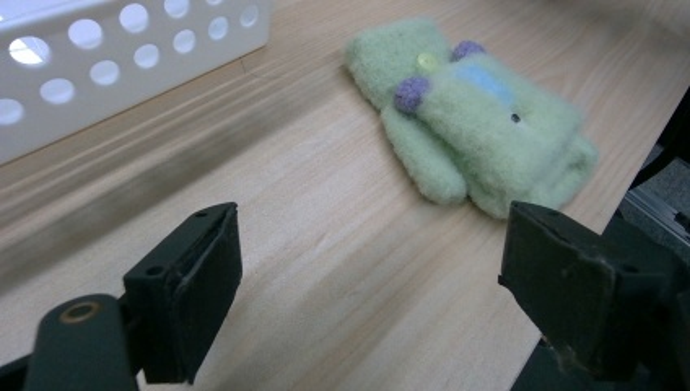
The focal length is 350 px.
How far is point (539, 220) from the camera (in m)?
0.080
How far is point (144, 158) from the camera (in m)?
0.129
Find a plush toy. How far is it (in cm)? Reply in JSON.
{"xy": [490, 144], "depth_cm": 13.1}
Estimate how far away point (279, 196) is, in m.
0.133
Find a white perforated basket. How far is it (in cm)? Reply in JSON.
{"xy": [96, 52], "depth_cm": 10.9}
